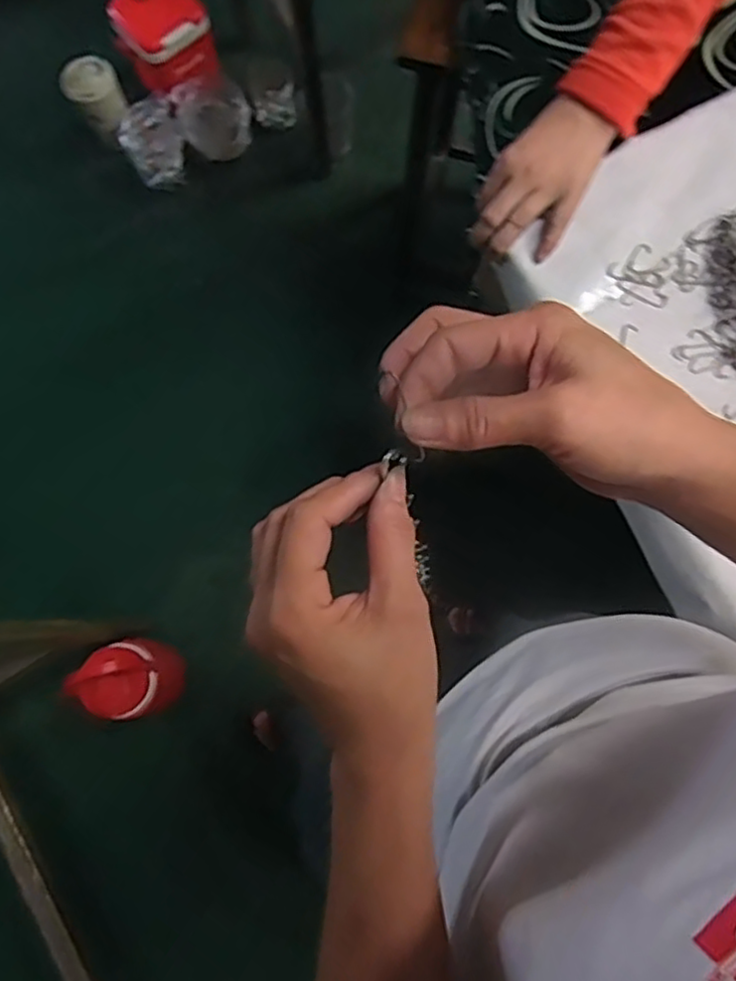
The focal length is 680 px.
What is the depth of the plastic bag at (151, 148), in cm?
131.3
